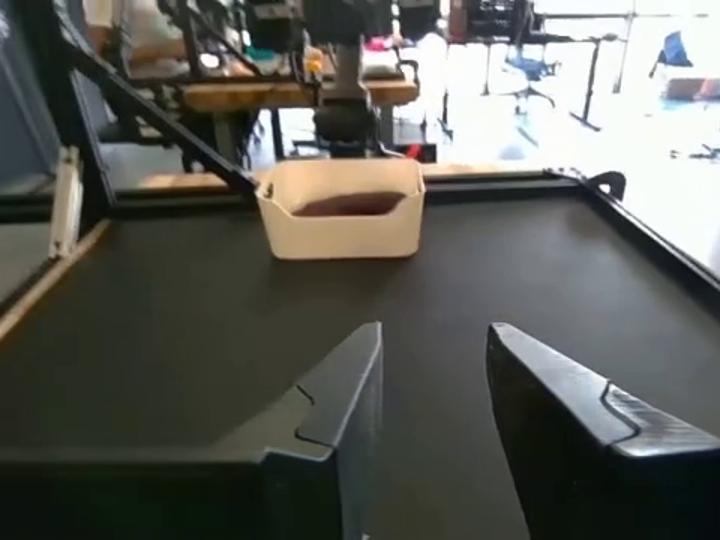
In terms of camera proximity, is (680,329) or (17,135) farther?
(17,135)

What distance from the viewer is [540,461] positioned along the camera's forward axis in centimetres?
7.6

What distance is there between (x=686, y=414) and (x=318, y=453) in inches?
16.44

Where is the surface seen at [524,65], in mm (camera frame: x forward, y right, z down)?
(4497, 1556, -1939)

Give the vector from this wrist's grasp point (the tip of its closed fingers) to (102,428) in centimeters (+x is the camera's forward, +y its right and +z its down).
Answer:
(29.0, -22.0, 10.5)

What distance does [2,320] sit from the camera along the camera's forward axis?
0.539 metres

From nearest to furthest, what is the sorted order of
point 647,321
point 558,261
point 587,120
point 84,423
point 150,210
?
point 84,423 < point 647,321 < point 558,261 < point 150,210 < point 587,120

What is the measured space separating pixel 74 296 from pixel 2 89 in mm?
3478

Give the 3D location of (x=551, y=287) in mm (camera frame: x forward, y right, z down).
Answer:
(538, 217, 19)

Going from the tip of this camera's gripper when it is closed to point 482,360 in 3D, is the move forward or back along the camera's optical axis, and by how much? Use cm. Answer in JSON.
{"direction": "forward", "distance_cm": 33.1}

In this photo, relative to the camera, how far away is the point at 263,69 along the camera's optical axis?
196.6cm

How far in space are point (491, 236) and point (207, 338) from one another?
383mm

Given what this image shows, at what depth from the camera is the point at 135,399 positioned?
42.4cm

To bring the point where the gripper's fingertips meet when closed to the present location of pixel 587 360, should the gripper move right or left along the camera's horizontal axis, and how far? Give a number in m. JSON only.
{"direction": "right", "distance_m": 0.187}

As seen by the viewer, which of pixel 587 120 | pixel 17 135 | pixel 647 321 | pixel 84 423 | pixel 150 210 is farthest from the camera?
pixel 587 120

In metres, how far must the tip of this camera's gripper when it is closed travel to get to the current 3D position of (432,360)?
0.345

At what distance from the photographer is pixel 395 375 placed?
16.86 inches

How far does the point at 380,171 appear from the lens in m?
0.682

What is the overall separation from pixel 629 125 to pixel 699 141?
60.5 centimetres

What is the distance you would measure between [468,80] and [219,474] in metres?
5.190

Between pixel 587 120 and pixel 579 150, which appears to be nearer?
pixel 579 150

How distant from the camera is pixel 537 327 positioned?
47.6 cm

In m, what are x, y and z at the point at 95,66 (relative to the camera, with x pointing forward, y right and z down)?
(0.695, -0.359, -0.277)

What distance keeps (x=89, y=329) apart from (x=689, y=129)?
485.3 cm

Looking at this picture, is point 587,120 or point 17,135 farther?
point 587,120

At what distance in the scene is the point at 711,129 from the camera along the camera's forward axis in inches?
155.15

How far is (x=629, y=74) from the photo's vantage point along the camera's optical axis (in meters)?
4.502
